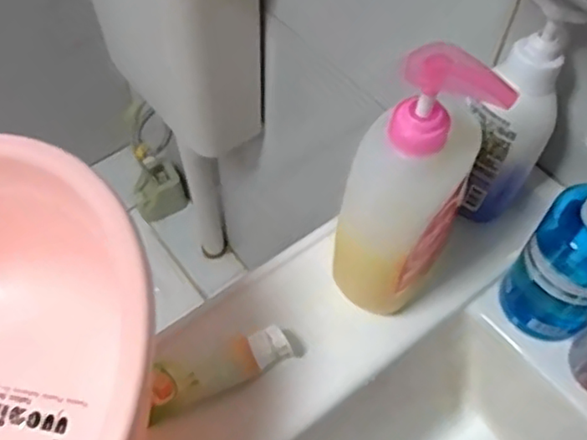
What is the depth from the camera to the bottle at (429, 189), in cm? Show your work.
Edges: (472, 55), (351, 302)
True span across the view ~ 18.8 cm
Span in the image = sqrt((472 - 351)**2 + (302 - 55)**2) = 275 px
Focal length ~ 640 px
Depth = focal length * true span / span in the image = 640 * 18.8 / 275 = 43.8 cm
